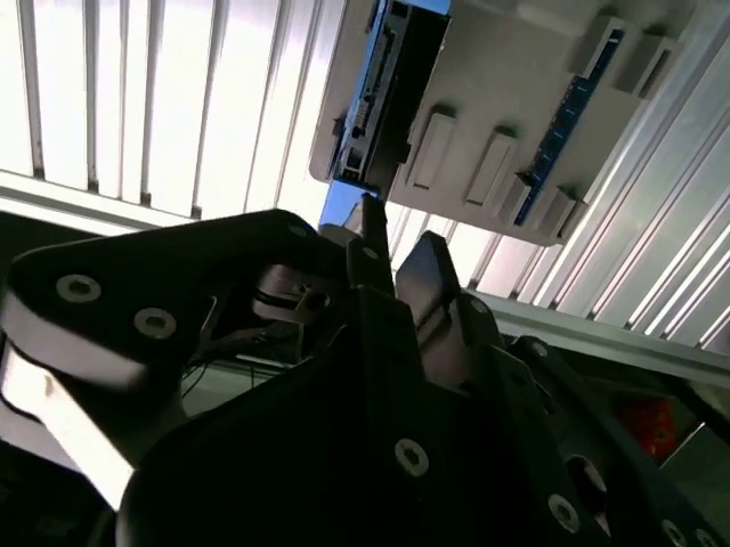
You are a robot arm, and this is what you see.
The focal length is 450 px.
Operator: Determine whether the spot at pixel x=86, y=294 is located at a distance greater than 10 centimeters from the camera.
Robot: No.
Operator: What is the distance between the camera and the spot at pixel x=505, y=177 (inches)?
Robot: 13.1 inches.
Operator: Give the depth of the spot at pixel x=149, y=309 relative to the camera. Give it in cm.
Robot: 7.5 centimeters.
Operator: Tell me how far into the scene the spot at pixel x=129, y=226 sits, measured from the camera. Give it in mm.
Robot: 366 millimeters.
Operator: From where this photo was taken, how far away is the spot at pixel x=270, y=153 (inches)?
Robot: 13.2 inches.
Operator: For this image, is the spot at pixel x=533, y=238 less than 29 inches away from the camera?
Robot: Yes.
